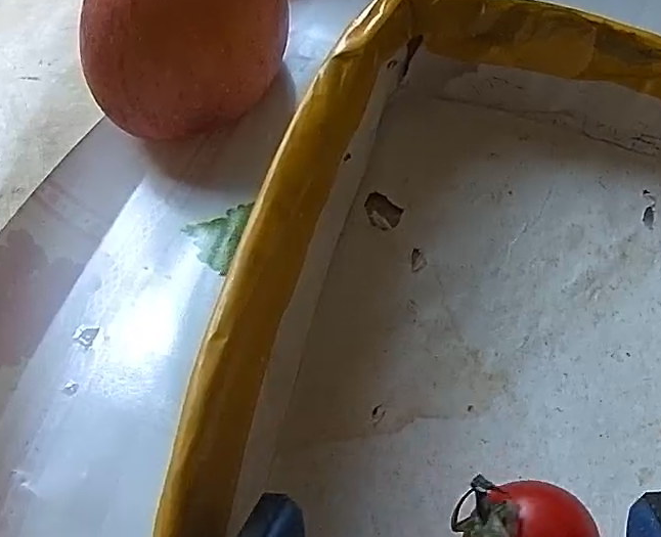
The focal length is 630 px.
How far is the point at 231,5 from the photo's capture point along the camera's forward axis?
0.554ft

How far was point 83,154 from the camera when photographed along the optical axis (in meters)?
0.199

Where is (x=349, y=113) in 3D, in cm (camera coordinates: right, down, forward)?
(0.4, -3.9, 15.4)

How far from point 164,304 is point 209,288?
1.4cm

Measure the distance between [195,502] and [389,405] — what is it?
6.3cm

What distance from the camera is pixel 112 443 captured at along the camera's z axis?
15.6 cm

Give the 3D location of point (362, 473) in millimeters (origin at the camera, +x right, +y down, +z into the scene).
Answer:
(7, 48, 144)

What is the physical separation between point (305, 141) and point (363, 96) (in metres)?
0.037

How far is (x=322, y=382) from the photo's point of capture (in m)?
0.155

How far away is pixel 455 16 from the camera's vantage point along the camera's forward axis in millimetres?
170

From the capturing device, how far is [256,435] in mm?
136

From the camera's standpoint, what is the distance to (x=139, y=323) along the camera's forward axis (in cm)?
17.2

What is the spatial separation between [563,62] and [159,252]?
133 millimetres

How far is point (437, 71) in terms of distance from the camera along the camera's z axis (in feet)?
0.613

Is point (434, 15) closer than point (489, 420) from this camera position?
No

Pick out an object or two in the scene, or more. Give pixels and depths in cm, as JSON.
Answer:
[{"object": "big apple", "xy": [181, 23], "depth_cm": 16.5}]

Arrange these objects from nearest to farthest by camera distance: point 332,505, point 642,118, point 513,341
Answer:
point 332,505
point 513,341
point 642,118

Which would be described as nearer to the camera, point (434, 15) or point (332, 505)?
point (332, 505)
